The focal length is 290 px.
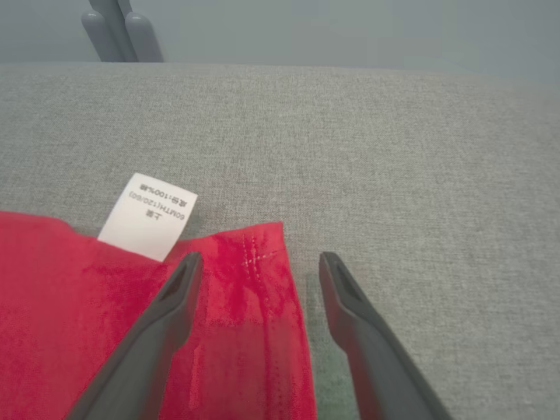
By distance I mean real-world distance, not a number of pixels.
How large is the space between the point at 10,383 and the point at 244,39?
49.0cm

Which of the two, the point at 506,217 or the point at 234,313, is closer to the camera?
the point at 234,313

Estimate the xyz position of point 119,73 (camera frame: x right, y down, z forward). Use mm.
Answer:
(-108, -92, 192)

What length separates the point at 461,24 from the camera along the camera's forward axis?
425 mm

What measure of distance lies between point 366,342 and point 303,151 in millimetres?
112

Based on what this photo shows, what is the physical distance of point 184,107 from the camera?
0.175 metres

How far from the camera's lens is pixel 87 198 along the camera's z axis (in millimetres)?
134

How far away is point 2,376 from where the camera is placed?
93 mm

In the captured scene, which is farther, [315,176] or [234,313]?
[315,176]

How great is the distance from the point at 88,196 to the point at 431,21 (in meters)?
0.486

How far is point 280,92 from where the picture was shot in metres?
0.189

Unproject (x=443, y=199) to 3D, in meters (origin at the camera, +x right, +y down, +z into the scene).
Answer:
(0.082, -0.005, 0.152)

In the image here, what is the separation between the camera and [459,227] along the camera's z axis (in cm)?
14.5

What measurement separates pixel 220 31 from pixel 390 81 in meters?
0.347

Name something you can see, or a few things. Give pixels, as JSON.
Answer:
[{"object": "white label", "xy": [148, 215]}]

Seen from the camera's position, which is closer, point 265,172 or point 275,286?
point 275,286

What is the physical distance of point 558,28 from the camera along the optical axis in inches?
16.35

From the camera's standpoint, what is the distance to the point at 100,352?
98mm
